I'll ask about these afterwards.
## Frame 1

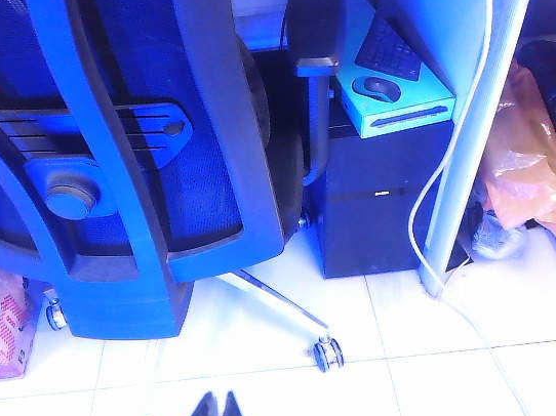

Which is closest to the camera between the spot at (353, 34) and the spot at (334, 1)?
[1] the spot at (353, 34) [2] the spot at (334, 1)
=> 2
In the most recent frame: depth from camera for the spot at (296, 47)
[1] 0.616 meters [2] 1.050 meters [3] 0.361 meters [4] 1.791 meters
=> 1
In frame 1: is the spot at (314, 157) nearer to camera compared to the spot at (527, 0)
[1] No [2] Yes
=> 1
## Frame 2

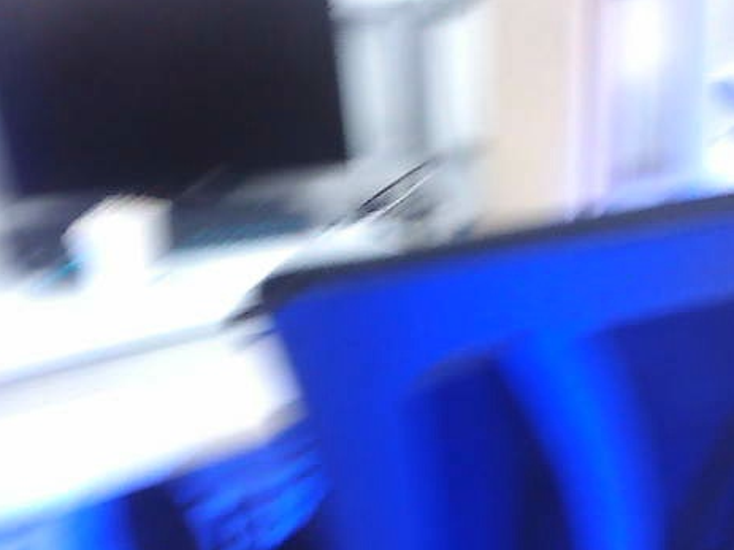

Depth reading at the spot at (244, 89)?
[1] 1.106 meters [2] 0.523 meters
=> 1
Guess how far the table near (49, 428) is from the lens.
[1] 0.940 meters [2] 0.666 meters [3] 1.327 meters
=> 2
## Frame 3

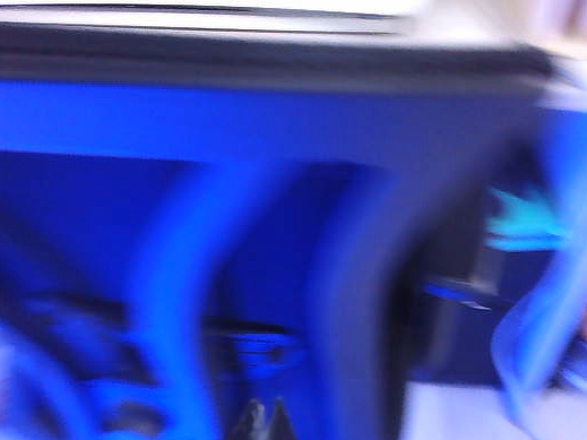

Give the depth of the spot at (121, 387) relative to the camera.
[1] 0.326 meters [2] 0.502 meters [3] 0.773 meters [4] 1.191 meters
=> 2
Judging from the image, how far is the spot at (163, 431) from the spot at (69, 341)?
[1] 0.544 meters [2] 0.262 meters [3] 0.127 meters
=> 3
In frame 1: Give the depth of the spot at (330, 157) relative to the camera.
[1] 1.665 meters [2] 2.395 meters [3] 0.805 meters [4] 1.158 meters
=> 3
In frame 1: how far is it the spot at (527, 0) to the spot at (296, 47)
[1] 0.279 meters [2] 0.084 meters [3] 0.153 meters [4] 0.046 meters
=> 1
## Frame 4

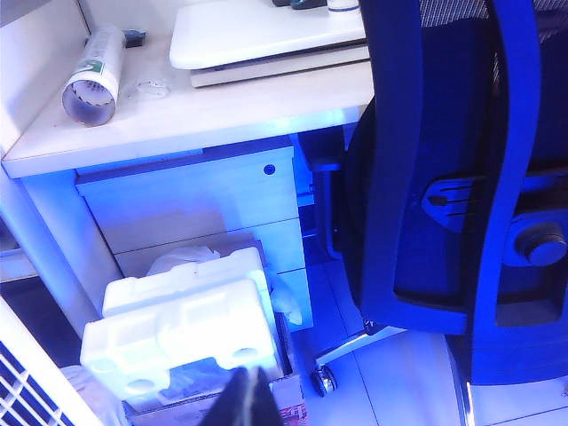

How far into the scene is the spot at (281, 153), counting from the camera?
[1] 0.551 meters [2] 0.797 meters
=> 2
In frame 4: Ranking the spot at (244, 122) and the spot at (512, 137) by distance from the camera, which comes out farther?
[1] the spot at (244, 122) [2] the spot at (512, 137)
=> 1
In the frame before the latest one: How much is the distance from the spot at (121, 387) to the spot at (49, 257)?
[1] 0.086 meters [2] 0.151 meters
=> 2
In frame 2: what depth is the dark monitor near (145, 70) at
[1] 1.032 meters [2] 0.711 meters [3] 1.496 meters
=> 1
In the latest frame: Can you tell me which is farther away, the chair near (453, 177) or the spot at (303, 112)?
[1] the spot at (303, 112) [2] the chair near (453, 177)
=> 1
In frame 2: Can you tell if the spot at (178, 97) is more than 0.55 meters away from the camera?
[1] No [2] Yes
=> 2
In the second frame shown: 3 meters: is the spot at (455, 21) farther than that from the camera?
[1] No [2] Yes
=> 1
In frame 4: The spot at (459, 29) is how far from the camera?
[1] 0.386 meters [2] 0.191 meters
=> 1
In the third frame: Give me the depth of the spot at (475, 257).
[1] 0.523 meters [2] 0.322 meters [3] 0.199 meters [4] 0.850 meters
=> 1
